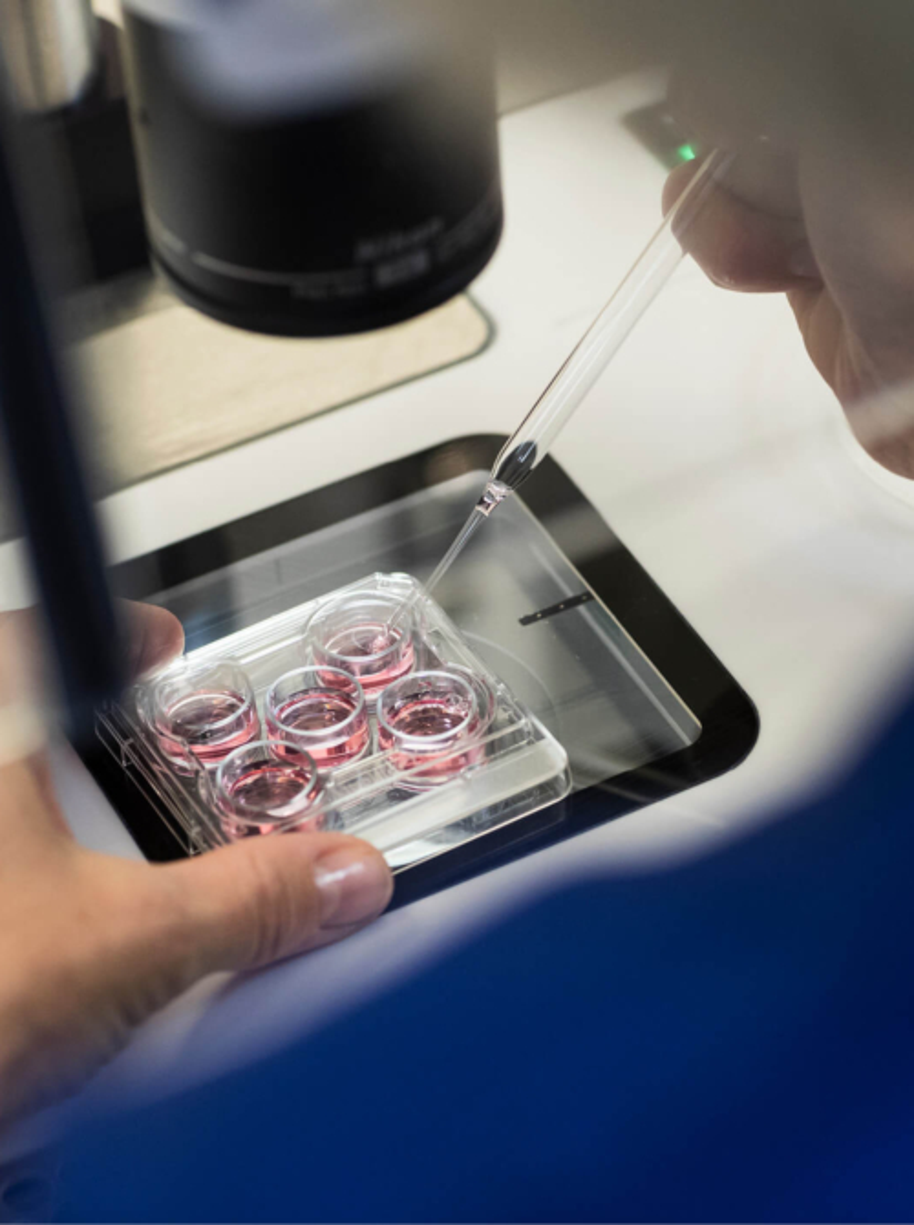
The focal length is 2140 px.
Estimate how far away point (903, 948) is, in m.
0.360
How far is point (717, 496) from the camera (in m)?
0.418
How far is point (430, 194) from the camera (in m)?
0.258
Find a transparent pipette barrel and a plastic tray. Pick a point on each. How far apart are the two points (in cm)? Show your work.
Transparent pipette barrel: pixel (584, 362), depth ~ 40.1 cm
Plastic tray: pixel (370, 779), depth ~ 35.7 cm
Gap across the image ~ 8.4 cm
Depth gap = 40.1 - 35.7 = 4.4 cm
Total distance = sqrt(gap across the image**2 + depth gap**2) = sqrt(8.4**2 + 4.4**2) = 9.5 cm
